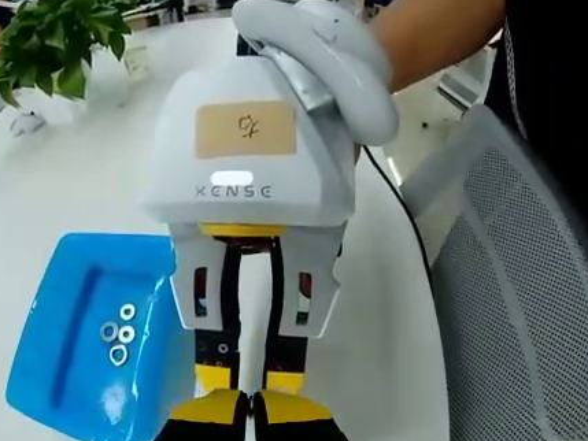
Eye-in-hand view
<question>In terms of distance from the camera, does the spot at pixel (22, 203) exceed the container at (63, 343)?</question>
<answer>Yes</answer>
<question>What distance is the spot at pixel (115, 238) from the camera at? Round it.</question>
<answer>21 centimeters from the camera.</answer>
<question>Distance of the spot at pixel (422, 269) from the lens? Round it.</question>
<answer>Its depth is about 29 centimeters.</answer>
